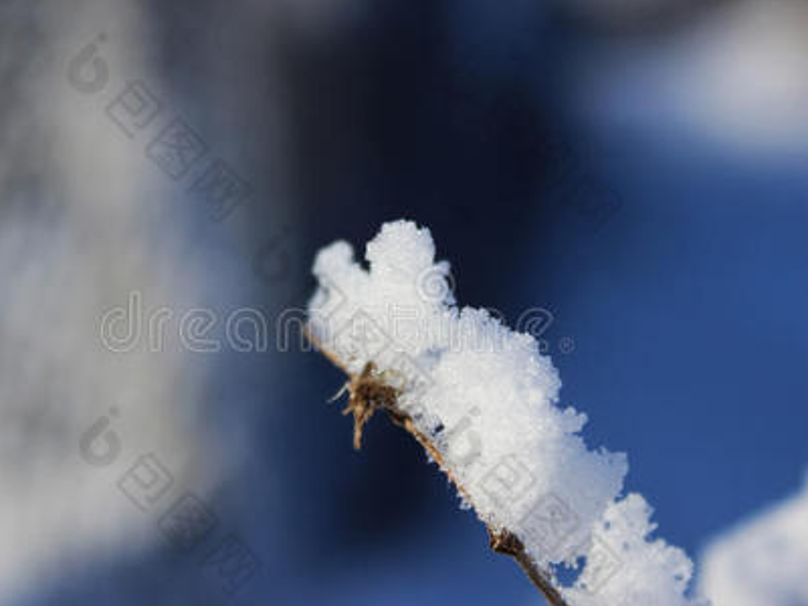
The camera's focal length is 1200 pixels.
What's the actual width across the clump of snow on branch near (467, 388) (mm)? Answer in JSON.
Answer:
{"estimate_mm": 16}
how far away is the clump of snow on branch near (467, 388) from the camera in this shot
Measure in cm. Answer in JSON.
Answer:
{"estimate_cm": 14.4}
